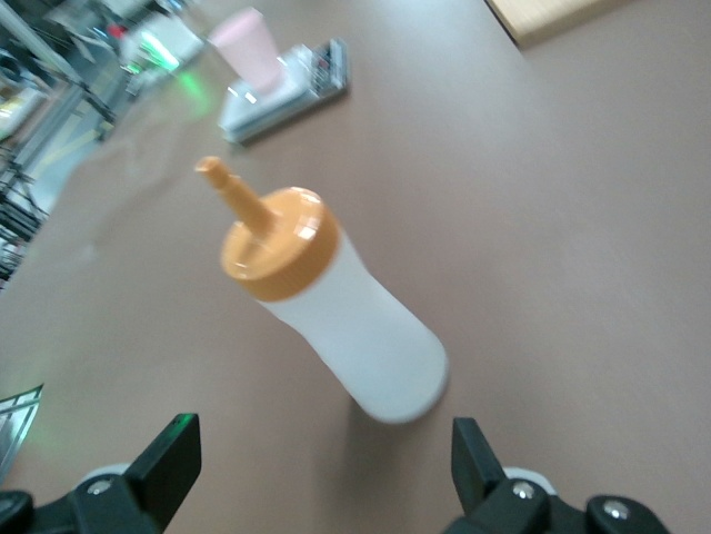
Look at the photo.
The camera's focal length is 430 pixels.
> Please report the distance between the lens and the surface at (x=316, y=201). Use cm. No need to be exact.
roughly 19 centimetres
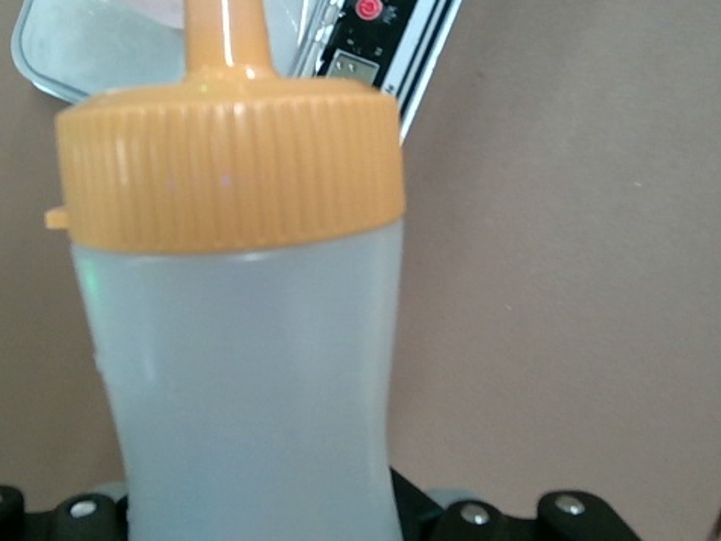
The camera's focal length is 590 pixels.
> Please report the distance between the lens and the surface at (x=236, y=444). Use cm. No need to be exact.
roughly 8 centimetres
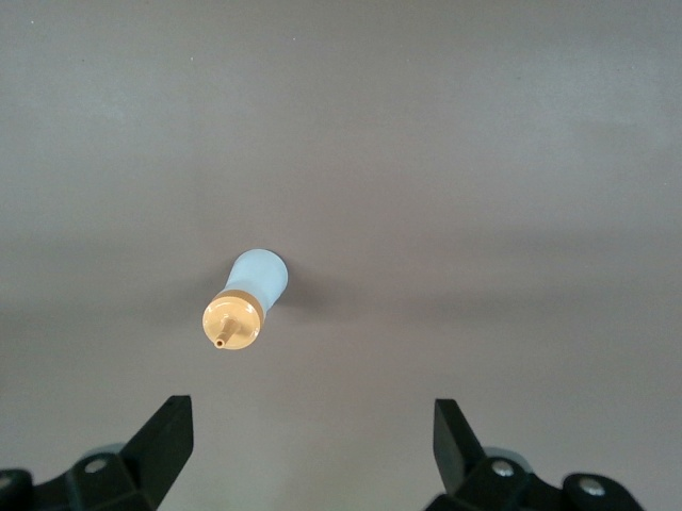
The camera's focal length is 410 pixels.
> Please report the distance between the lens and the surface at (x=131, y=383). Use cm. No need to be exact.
roughly 56 centimetres
